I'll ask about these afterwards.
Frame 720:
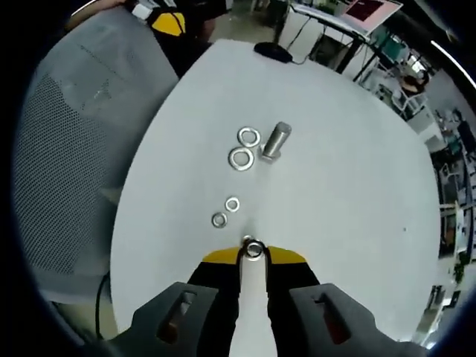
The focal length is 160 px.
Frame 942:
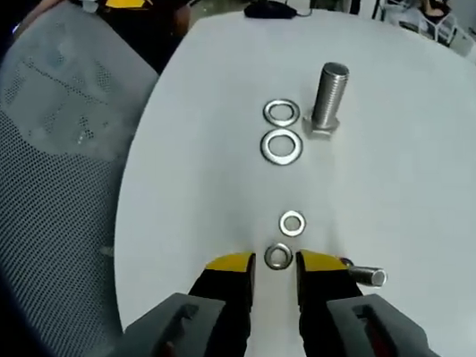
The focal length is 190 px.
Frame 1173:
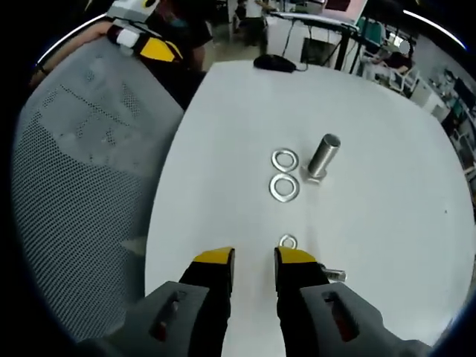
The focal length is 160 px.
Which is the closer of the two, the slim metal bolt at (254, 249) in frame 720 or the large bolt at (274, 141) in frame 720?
The slim metal bolt

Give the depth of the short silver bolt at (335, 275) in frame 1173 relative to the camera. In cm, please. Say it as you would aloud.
Nine centimetres

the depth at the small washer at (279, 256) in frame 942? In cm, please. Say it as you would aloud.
Twelve centimetres

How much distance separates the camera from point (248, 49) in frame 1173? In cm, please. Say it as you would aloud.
Two hundred forty-five centimetres

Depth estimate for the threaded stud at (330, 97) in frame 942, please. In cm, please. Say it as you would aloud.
Twelve centimetres

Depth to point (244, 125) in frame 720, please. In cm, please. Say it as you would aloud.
Twenty-four centimetres

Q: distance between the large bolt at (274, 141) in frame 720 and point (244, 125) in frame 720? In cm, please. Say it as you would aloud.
Eight centimetres

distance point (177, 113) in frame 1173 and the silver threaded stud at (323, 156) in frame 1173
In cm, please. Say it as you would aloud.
Twenty-five centimetres

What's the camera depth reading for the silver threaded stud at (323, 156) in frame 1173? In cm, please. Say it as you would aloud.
Fourteen centimetres

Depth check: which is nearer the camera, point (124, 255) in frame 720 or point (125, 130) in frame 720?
Point (124, 255) in frame 720

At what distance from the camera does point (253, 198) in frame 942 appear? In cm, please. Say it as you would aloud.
Fourteen centimetres

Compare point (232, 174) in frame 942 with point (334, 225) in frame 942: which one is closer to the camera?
Point (334, 225) in frame 942

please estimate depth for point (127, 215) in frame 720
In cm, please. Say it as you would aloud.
Seventeen centimetres

